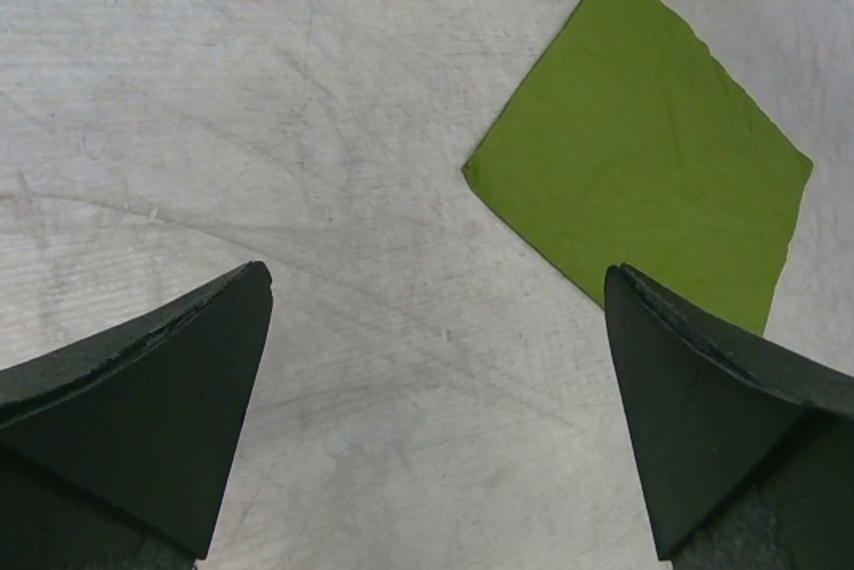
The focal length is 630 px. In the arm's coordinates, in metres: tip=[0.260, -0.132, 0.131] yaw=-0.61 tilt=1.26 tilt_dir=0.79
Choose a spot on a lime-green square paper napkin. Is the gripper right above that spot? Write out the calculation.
Lime-green square paper napkin: at (629, 152)
Going straight down, the gripper lands at: (309, 332)
Gap right in the image ≈ 0.170 m
Gap up in the image ≈ 0.111 m
Image right, in the arm's axes = (cos(yaw), sin(yaw)) = (cos(-0.61), sin(-0.61)) = (0.820, -0.573)
Image up, in the arm's axes = (-sin(yaw), cos(yaw)) = (0.573, 0.820)
Move = gap right · image right + gap up · image up = 0.170 · (0.820, -0.573) + 0.111 · (0.573, 0.820) = (0.203, -0.006) m
New position = tip + move = (0.260, -0.132) + (0.203, -0.006) = (0.463, -0.138) m
Length of the move = √(0.203² + (-0.006)²) = 0.203 m
Lined up (within 0.02 m)? 0.203 ≥ 0.02, so no
